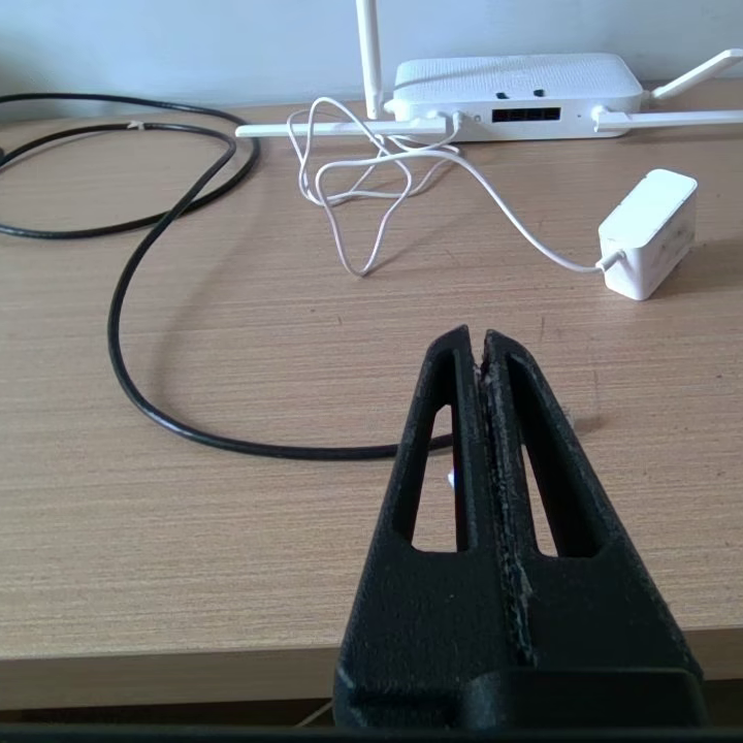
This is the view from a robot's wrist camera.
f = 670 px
Please report the distance between the lens and the white adapter.
A) 35.2 cm
B) 14.8 cm
C) 22.8 cm
D) 54.1 cm
Answer:
A
How wide is the white adapter from the gripper's point of view?
A) 7.2 cm
B) 1.6 cm
C) 3.4 cm
Answer:
A
How much distance lies between the router and the white adapter, point to point?
A) 59.3 cm
B) 28.6 cm
Answer:
B
Estimate the camera's range to the router.
A) 26.4 cm
B) 57.4 cm
C) 124.5 cm
Answer:
B
